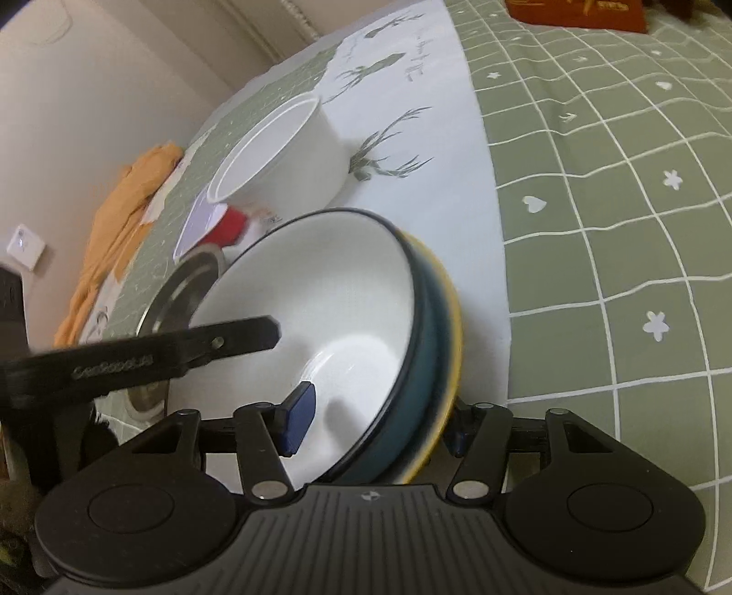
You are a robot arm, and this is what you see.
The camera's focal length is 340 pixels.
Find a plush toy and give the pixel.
not found
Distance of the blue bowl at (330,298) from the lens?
15.1 centimeters
